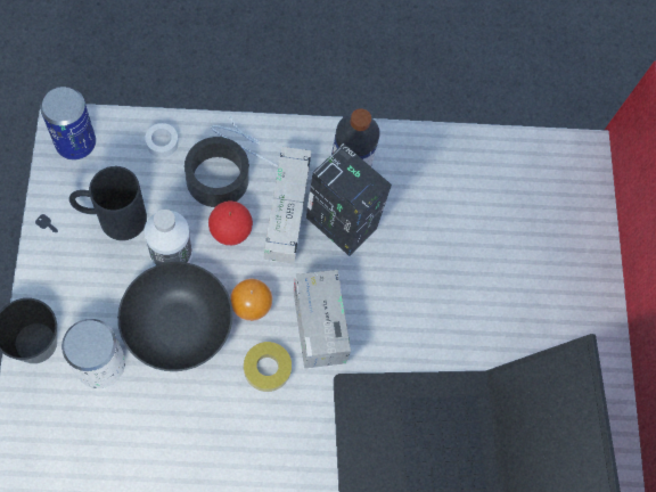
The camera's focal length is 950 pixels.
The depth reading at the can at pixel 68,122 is 1.38 m.
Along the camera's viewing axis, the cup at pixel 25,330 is 1.38 m out.
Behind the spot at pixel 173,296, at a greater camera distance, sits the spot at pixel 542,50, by 1.06 m.
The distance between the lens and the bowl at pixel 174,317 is 1.40 m.
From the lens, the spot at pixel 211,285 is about 1.40 m away.
